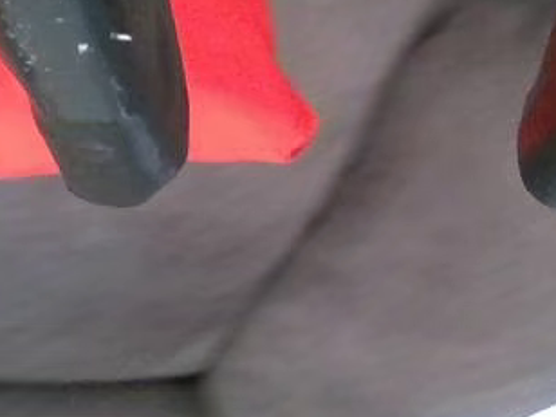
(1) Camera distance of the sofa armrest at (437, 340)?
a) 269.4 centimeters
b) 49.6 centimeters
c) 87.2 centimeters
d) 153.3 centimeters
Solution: b) 49.6 centimeters
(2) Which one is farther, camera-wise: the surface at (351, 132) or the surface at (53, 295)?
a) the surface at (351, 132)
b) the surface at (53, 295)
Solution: b) the surface at (53, 295)
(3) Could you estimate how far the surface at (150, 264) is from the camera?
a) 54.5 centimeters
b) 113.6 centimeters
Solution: a) 54.5 centimeters
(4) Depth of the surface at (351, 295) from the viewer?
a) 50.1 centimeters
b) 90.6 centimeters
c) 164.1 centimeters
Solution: a) 50.1 centimeters
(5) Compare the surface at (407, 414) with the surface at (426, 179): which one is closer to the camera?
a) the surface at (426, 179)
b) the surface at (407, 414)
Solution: a) the surface at (426, 179)
